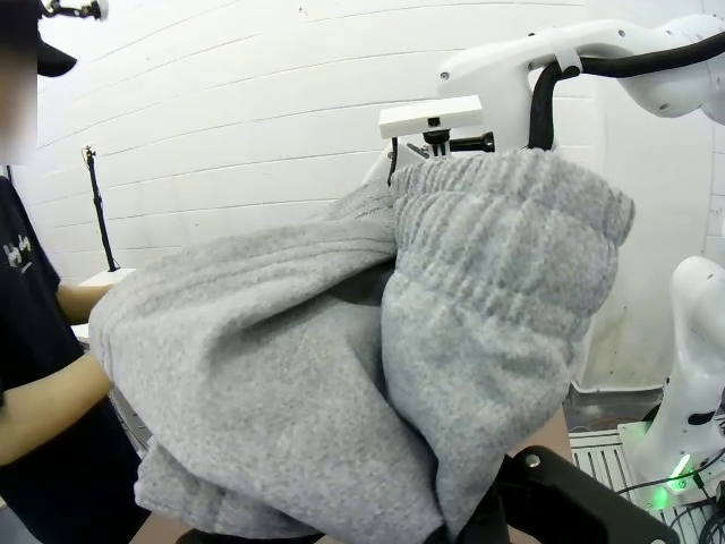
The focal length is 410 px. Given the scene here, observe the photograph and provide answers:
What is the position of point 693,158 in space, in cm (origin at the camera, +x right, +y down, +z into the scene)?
(138.2, -49.2, 124.7)

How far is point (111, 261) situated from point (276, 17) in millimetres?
1349

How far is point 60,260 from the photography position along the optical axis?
2.273 m

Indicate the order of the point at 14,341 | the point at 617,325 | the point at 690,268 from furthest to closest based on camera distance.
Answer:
1. the point at 617,325
2. the point at 690,268
3. the point at 14,341

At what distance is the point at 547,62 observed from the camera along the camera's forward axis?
12.24 inches

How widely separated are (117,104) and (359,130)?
134.0 cm

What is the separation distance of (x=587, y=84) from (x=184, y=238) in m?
1.989

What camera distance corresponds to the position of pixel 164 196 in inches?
75.26

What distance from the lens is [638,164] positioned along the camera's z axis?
1334mm

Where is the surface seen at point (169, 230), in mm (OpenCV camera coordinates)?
(-1006, -239, 1979)

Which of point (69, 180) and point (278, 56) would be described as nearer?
point (278, 56)

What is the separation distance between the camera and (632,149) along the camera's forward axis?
1319 mm

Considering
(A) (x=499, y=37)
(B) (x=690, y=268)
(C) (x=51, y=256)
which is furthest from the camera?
(C) (x=51, y=256)

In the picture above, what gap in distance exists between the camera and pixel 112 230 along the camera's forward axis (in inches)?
81.76

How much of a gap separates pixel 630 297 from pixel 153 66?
2486 mm

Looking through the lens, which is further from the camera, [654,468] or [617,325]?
[617,325]

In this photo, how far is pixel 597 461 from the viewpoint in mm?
636

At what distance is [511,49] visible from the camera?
12.30 inches

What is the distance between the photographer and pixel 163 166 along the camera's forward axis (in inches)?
72.94

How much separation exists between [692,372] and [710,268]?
164 mm

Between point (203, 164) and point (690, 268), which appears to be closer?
point (690, 268)

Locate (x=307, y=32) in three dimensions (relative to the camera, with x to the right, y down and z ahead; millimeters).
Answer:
(-225, -1018, 1493)

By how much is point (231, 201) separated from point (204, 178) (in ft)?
0.604
